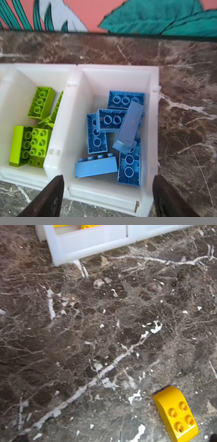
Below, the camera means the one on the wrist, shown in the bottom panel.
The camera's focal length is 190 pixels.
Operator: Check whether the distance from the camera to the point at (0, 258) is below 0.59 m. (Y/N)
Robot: Y.
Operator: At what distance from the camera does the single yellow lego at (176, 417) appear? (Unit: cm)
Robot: Roughly 21.2 cm.
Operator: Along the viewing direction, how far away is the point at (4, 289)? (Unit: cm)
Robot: Roughly 23.6 cm.
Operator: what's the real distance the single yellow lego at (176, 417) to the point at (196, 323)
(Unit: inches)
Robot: Roughly 5.5 in.
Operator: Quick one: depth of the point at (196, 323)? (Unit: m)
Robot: Roughly 0.282 m.
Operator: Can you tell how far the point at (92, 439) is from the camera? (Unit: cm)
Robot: Roughly 20.9 cm.
